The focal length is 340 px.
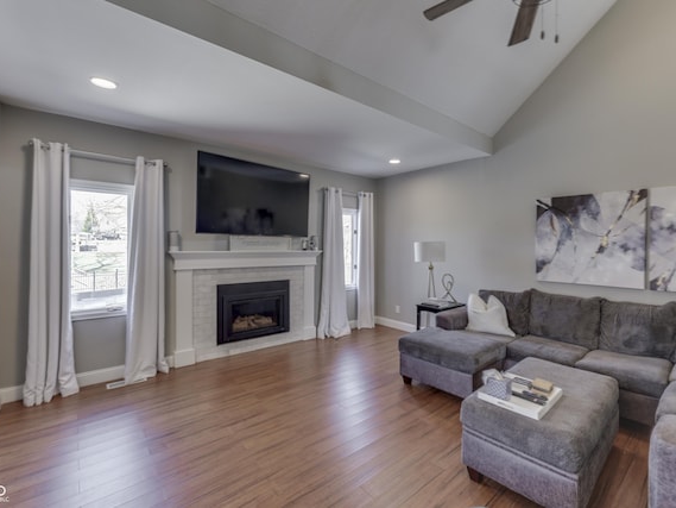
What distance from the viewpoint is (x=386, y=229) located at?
5.80m

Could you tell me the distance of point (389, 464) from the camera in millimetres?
2163

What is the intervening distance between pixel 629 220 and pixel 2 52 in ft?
16.8

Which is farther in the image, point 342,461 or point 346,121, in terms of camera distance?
point 346,121

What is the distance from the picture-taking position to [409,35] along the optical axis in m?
2.70

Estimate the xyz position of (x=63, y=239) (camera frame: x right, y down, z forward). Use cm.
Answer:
(-248, -13, 319)

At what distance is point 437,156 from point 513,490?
3677 mm

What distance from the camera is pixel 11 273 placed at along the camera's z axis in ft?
10.1

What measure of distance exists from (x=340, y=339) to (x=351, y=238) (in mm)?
1730

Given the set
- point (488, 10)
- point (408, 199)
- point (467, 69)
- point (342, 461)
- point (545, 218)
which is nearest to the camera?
point (342, 461)

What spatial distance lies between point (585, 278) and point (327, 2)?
11.6 ft

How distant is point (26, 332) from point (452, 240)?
481 cm

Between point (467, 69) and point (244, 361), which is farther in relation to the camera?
point (244, 361)

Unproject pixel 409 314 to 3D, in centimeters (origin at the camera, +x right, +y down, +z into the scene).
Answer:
(117, 99, 546)

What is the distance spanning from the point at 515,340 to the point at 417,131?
2357 mm

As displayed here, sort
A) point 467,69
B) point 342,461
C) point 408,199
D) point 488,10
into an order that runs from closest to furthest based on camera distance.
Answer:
point 342,461, point 488,10, point 467,69, point 408,199

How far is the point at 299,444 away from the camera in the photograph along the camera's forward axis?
7.88 feet

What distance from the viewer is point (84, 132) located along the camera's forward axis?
11.0 feet

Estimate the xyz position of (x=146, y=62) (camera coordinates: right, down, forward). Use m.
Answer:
(-1.26, -1.27, 2.31)

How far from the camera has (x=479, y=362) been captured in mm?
2905

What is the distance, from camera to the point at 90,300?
138 inches

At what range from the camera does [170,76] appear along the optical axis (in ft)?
8.15

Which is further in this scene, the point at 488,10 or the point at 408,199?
the point at 408,199
